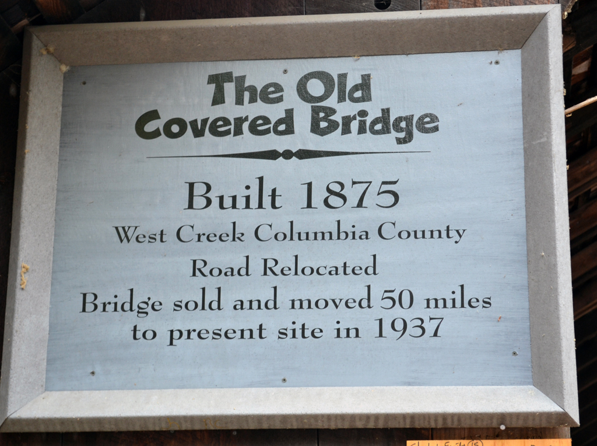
<question>Need depth of the light blue sign panel at pixel (293, 226) from the camera. (in m) Roughly is fine. Answer in a sentence.</question>
<answer>The distance between the lens and the light blue sign panel at pixel (293, 226) is 1.06 meters.</answer>
<question>how long is the thing, the light blue sign panel at pixel (293, 226)
(in m) Roughly is fine. Answer in a sentence.</question>
<answer>The length of the light blue sign panel at pixel (293, 226) is about 0.60 meters.</answer>
